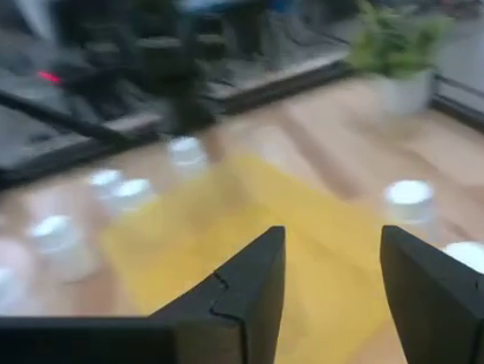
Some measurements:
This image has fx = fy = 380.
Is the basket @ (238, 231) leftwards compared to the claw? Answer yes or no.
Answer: Yes
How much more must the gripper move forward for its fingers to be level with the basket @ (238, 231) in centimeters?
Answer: 29.3 centimeters
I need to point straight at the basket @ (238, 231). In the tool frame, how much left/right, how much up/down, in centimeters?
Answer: Left 8.1 centimeters, then down 16.1 centimeters
